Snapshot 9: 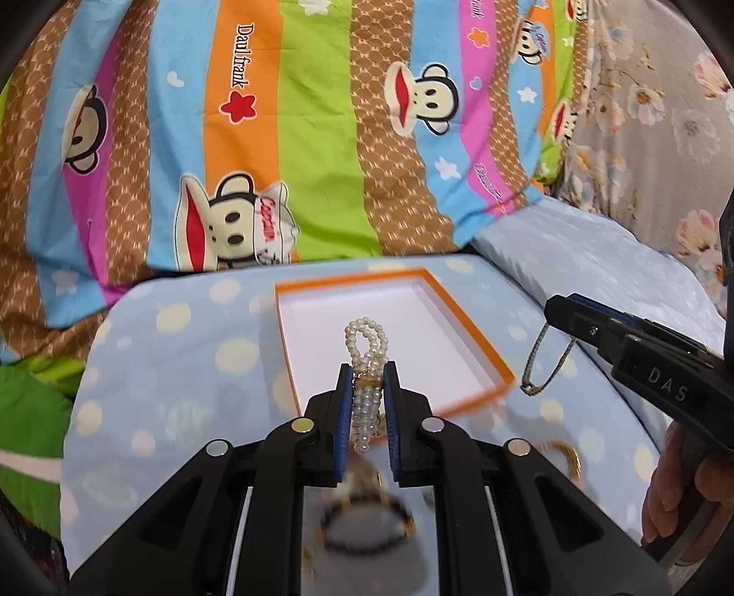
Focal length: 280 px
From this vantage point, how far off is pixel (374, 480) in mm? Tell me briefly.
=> The camera is 192 mm from pixel (374, 480).
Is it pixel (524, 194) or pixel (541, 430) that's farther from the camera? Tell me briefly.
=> Pixel (524, 194).
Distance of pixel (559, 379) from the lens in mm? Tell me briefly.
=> Approximately 283 mm.
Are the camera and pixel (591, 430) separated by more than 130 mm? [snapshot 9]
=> yes
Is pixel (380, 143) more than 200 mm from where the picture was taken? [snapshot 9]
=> yes
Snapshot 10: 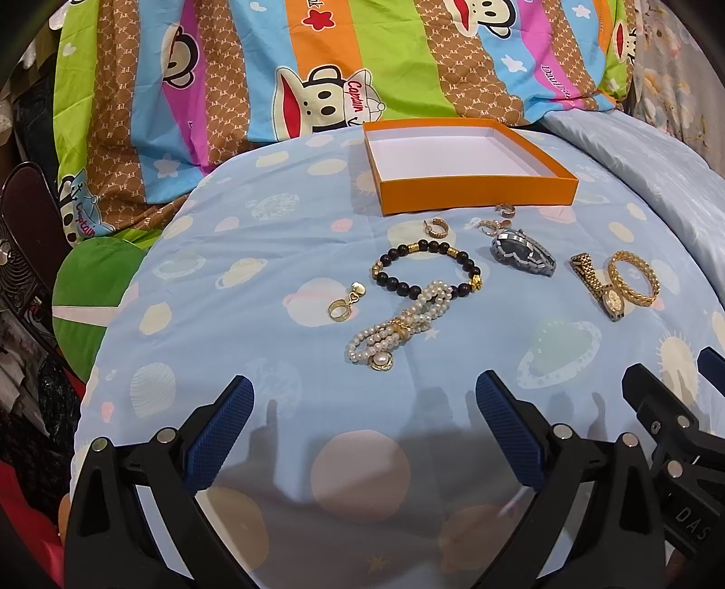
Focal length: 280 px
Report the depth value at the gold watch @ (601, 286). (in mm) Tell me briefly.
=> Close to 152 mm.
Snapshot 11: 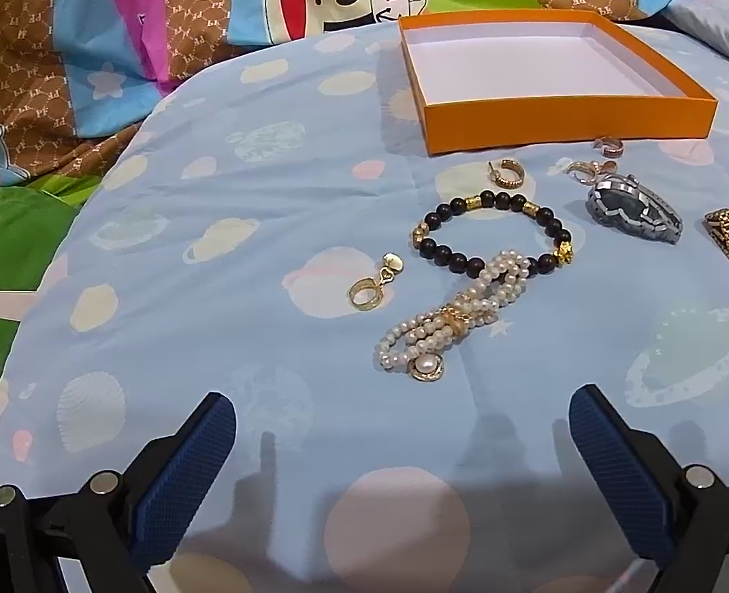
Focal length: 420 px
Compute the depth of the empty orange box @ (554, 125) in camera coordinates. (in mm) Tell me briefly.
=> 211 mm, roughly.
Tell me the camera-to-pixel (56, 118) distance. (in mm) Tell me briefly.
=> 419 mm from the camera.
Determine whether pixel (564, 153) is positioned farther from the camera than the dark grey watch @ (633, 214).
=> yes
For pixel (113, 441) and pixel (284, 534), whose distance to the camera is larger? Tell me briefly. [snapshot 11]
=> Pixel (113, 441) is deeper.
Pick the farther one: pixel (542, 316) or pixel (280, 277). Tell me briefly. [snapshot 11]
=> Pixel (280, 277) is more distant.
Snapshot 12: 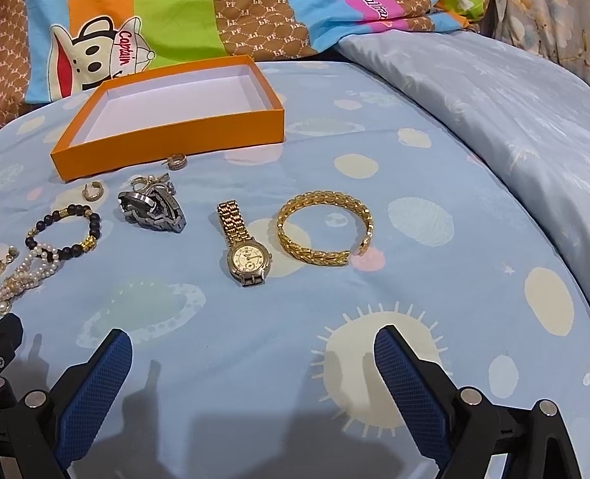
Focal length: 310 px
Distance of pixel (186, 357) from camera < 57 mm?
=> no
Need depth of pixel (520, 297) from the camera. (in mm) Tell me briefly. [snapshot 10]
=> 162 mm.
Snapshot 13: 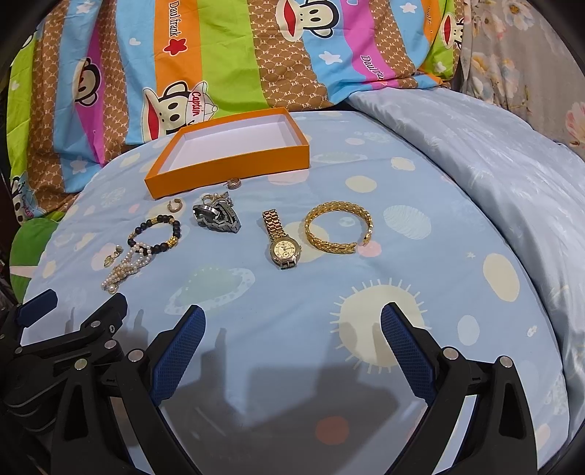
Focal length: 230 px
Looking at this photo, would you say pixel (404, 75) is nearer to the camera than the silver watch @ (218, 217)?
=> no
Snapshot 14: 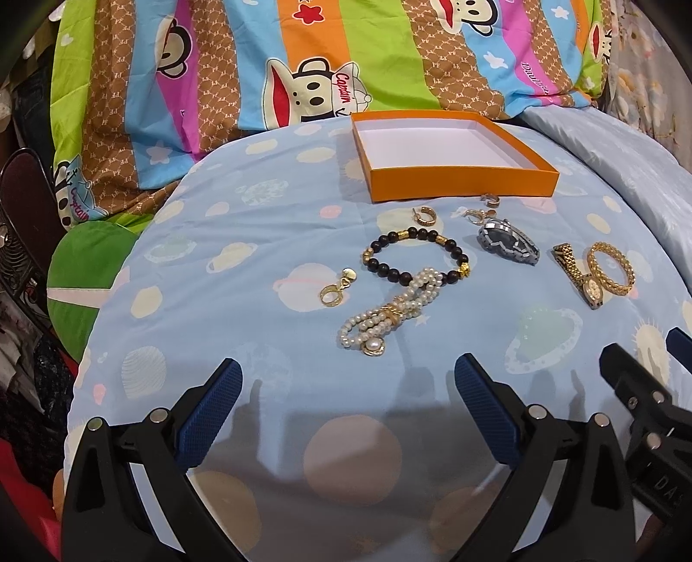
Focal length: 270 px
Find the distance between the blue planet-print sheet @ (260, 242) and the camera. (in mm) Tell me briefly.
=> Around 211 mm.
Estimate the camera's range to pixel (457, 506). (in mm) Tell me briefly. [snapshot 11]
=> That's 123 mm.
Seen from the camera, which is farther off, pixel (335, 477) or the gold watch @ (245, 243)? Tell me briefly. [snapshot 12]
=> I think the gold watch @ (245, 243).
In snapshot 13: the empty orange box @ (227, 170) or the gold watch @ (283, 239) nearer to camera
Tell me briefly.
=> The gold watch is nearer the lens.
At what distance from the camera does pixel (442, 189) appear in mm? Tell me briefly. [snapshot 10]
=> Looks like 214 mm.
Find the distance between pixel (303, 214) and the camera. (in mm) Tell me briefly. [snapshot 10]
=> About 252 mm.
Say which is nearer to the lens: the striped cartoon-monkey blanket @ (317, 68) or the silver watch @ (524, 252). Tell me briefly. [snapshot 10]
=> The closer one is the silver watch.
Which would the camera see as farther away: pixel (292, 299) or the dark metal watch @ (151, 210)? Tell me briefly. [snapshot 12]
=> Looks like the dark metal watch @ (151, 210).
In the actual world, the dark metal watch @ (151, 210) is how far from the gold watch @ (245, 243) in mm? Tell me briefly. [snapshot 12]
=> About 70 mm apart.
